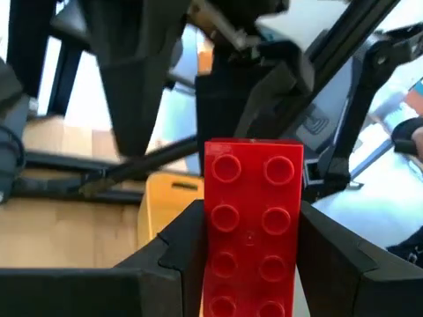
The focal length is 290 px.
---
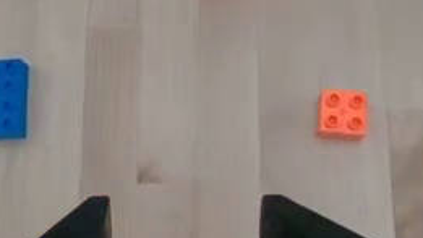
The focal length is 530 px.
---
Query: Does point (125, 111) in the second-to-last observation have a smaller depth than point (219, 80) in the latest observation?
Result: yes
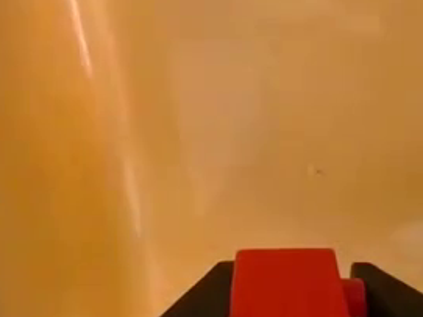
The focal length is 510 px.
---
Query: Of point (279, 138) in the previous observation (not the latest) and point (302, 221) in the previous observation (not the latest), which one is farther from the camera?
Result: point (279, 138) in the previous observation (not the latest)
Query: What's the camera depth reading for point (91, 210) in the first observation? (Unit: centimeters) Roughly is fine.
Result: approx. 43 cm
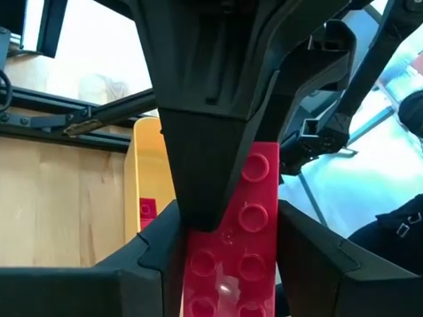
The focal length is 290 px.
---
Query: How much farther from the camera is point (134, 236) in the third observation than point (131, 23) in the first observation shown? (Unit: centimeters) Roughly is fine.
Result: 4 cm
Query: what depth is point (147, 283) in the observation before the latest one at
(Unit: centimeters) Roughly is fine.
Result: approx. 17 cm
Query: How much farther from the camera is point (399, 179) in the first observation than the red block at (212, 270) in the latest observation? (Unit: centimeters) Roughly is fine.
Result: 299 cm
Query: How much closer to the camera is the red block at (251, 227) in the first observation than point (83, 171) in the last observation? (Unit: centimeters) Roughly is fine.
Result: 30 cm
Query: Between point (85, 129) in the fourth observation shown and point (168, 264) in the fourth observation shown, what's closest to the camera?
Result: point (168, 264) in the fourth observation shown
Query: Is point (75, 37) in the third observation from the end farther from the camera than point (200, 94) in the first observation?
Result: yes
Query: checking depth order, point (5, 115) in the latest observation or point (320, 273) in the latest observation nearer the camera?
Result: point (320, 273) in the latest observation
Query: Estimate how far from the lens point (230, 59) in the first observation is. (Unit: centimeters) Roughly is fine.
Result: approx. 19 cm
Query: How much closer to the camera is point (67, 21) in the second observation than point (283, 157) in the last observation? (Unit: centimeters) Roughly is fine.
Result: 21 cm
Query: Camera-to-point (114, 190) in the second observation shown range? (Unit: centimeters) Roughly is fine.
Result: approx. 41 cm
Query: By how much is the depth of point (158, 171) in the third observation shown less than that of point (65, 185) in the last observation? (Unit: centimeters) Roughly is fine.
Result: 21 cm
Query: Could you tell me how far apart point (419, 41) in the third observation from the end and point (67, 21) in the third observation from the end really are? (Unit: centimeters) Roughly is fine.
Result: approx. 28 cm
